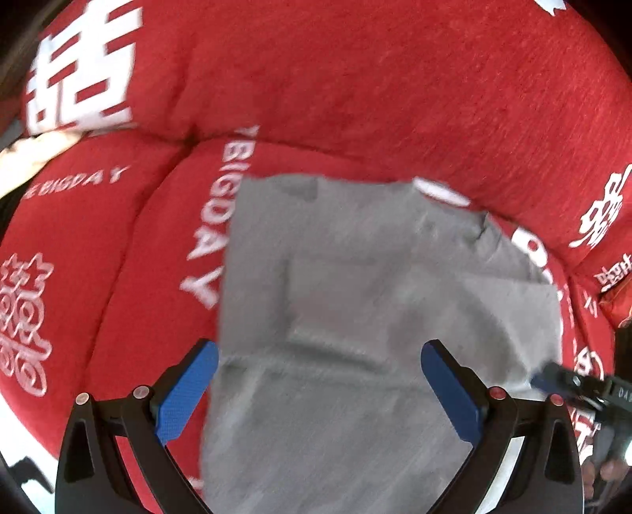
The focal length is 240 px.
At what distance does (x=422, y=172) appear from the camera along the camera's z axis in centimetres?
26.0

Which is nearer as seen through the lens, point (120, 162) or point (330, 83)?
point (330, 83)

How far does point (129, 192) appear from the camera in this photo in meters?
0.22

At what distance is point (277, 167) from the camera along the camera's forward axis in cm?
25.1

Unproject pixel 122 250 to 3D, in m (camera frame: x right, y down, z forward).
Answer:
(-0.216, -0.022, 0.206)

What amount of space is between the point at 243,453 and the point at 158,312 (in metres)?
0.14

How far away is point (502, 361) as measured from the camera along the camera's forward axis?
195 millimetres

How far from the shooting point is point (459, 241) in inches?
9.84

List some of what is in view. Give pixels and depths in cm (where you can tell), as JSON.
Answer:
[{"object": "cream cloth", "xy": [28, 157]}, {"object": "red cushioned cover", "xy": [375, 79], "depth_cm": 16.6}, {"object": "grey garment", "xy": [355, 276], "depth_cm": 20.2}]

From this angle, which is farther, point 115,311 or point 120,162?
point 120,162

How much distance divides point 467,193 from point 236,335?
0.32m

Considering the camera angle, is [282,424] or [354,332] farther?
[354,332]

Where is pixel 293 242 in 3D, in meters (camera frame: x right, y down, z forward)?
(-0.020, -0.023, 0.203)

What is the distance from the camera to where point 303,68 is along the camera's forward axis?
0.17m

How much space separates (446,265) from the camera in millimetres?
230

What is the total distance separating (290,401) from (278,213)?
0.510 feet

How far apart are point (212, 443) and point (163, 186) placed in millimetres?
274

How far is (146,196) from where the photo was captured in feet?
0.77
